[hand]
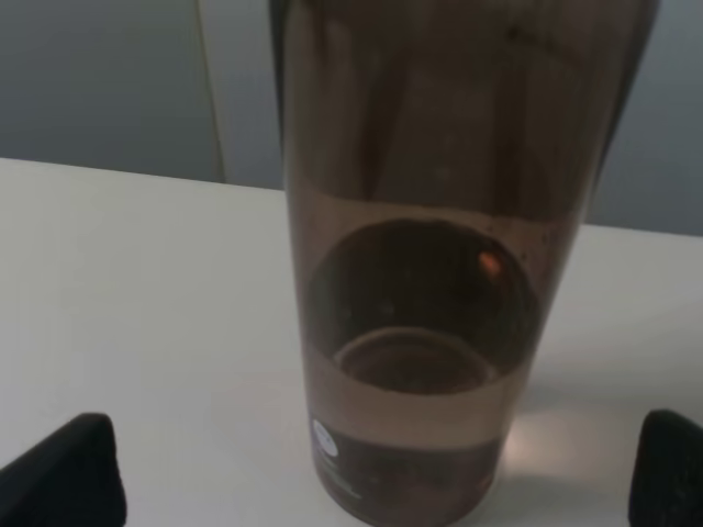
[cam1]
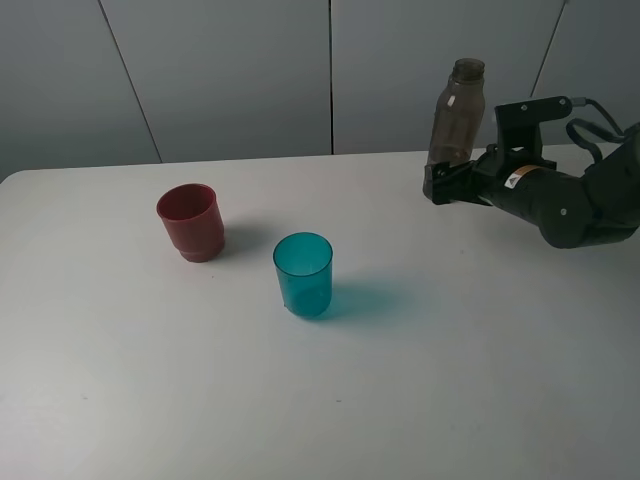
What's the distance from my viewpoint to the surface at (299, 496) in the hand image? 24.2 centimetres
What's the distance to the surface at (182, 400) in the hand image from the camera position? 27.1 centimetres
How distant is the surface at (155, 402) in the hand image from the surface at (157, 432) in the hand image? 1.4 centimetres
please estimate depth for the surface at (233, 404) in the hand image 27.0 centimetres
